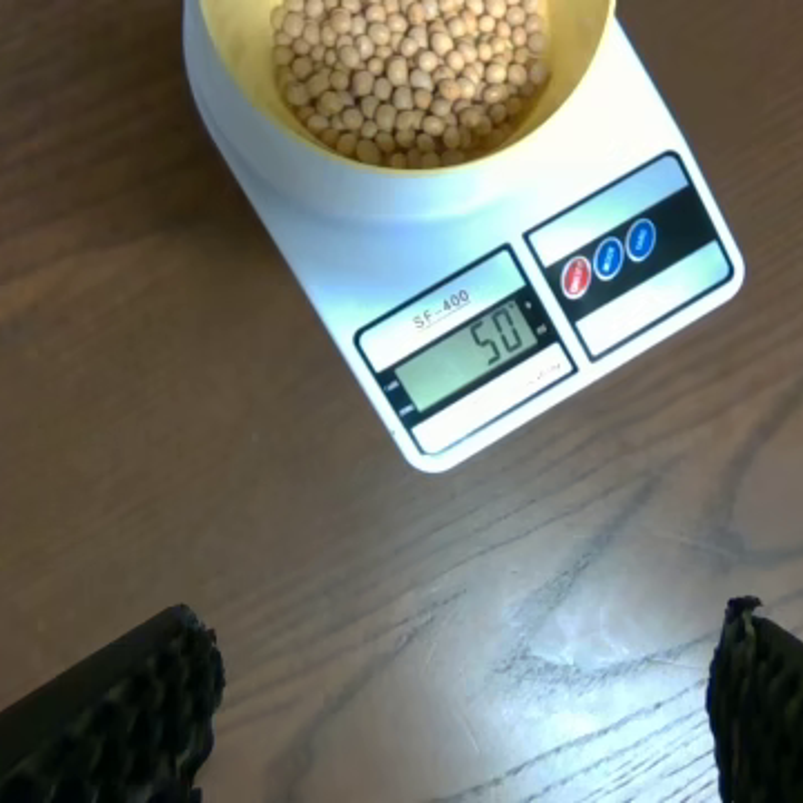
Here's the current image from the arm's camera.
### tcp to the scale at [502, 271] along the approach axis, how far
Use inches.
About 7.5 in.

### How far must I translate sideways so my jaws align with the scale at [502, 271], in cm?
1.2 cm right.

